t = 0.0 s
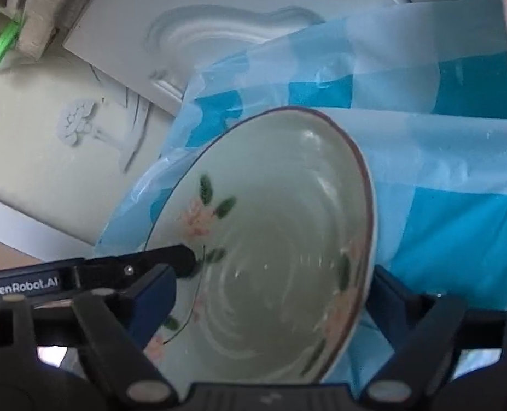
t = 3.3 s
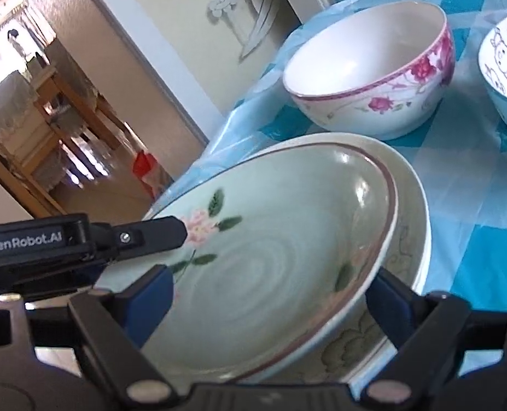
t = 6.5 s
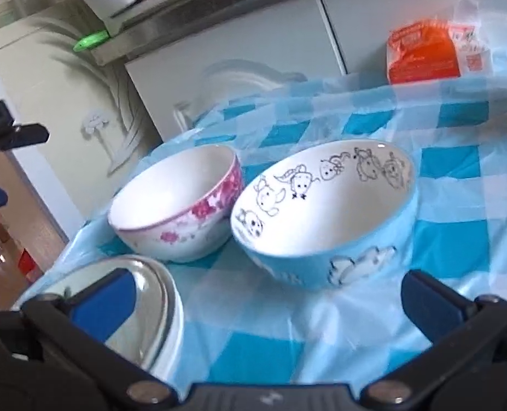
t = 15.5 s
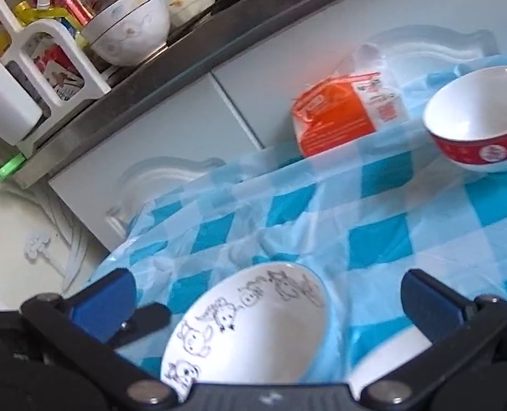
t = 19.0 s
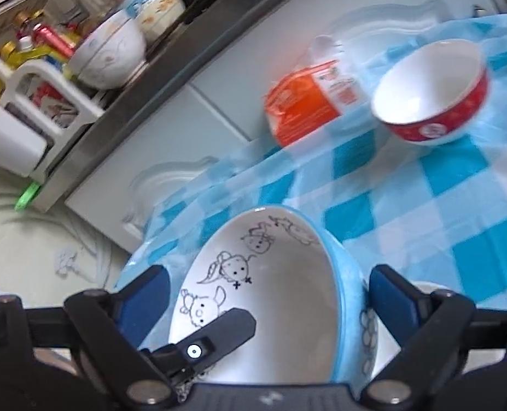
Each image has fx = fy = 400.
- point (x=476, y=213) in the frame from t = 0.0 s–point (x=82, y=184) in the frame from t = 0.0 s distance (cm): 53.8
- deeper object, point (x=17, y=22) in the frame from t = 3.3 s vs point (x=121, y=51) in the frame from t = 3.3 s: point (x=17, y=22) in the frame from t = 3.3 s
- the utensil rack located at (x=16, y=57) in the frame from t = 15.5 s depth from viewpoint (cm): 51.5
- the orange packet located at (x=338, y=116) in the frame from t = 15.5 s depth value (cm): 40.8
